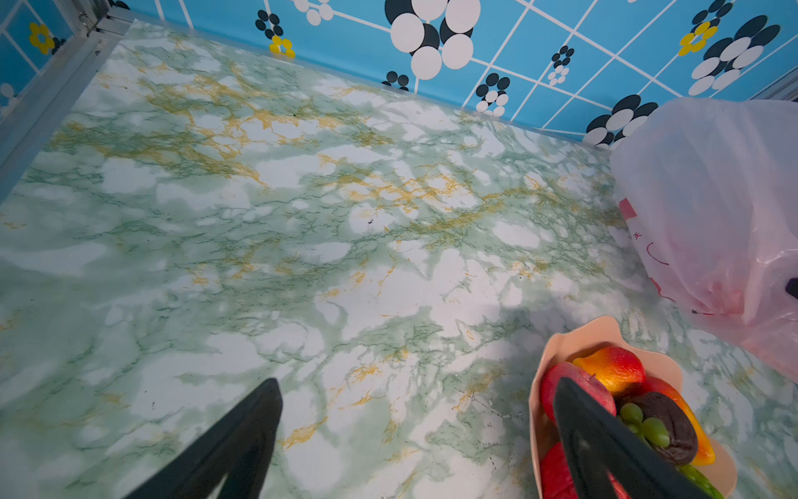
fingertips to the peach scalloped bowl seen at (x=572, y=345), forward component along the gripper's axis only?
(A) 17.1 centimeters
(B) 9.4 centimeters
A

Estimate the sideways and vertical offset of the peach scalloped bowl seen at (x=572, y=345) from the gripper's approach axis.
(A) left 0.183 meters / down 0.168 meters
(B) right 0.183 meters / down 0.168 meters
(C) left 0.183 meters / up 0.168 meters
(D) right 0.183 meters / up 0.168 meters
B

